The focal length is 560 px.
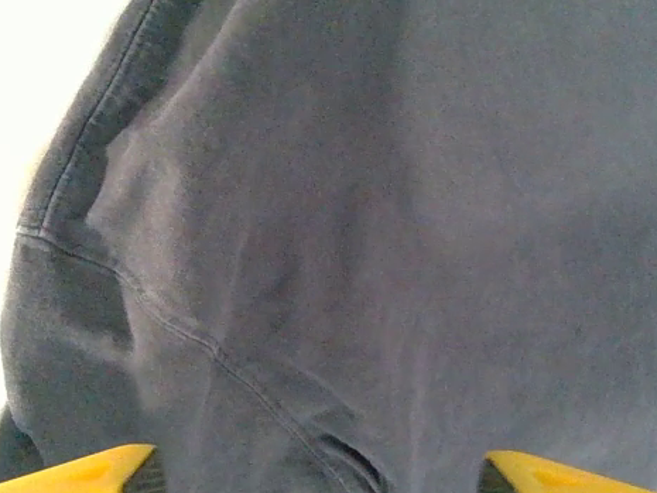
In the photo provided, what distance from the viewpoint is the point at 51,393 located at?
0.714 feet

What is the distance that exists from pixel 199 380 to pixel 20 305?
83 millimetres

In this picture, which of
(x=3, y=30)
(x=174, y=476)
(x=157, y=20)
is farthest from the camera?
(x=174, y=476)

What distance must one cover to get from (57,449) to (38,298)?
0.07m

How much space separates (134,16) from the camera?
0.21 m

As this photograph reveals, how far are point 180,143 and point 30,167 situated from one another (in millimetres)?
55

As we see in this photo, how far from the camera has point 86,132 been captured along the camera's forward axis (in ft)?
0.68

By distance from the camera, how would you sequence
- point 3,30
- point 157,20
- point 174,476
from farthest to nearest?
point 174,476 → point 157,20 → point 3,30

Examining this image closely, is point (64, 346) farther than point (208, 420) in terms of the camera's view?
No

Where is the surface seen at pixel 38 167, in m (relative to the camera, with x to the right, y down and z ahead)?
(-0.106, -0.029, 0.202)

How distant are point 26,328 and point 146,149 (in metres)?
0.08

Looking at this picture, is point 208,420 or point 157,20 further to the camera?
point 208,420

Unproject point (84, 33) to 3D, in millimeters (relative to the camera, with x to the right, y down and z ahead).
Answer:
(-88, -77, 202)

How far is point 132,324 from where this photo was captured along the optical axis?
0.753ft

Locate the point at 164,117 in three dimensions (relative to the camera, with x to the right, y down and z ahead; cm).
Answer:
(-6.4, -5.0, 21.9)

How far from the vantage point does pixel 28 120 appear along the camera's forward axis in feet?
0.65

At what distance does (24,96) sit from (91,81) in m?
0.02

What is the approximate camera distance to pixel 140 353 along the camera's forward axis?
0.23 m

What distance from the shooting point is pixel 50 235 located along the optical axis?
207mm

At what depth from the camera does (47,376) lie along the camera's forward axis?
216 mm

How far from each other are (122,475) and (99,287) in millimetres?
159

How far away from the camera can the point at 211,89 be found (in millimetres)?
224
